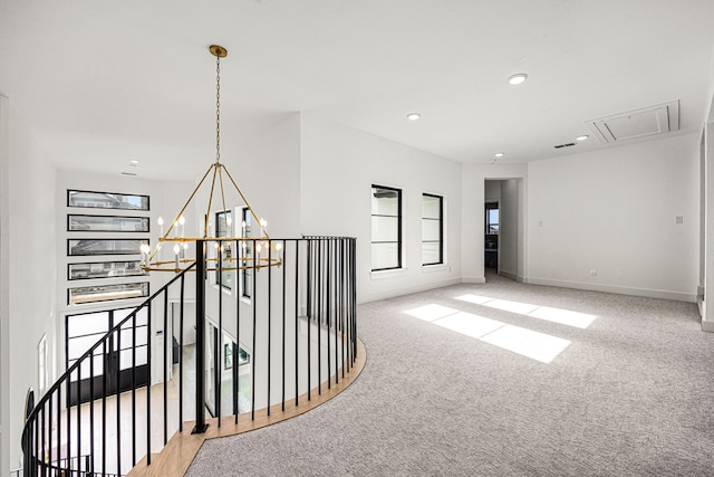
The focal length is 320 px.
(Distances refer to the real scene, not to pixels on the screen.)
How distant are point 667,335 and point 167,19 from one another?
5.52 m

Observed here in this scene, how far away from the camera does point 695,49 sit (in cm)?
275

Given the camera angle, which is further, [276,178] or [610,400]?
[276,178]

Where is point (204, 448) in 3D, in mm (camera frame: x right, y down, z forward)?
(-838, 1154, 1773)

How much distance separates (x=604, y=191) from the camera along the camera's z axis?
5.88 metres

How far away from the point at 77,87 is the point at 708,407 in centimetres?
603

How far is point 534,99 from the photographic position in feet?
12.3

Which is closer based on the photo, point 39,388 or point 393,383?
point 393,383

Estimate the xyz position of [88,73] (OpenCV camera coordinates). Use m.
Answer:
(-2.60, -1.60, 3.12)

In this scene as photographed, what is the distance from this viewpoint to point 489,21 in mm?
2396

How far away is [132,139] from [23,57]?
254cm

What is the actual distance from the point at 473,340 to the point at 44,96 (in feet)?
17.8

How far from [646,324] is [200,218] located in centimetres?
873

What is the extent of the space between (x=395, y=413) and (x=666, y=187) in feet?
19.9

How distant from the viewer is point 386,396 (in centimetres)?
226

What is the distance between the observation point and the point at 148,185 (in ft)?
30.0

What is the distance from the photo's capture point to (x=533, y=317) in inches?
164

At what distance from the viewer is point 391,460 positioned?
5.43 feet

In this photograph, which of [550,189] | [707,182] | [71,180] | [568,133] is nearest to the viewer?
[707,182]

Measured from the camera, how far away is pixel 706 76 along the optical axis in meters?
3.21

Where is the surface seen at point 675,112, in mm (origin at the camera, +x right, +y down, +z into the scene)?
(4050, -1603, 4098)

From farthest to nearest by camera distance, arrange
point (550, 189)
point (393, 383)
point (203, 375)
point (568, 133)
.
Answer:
point (550, 189) → point (568, 133) → point (393, 383) → point (203, 375)

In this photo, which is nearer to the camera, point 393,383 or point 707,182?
point 393,383
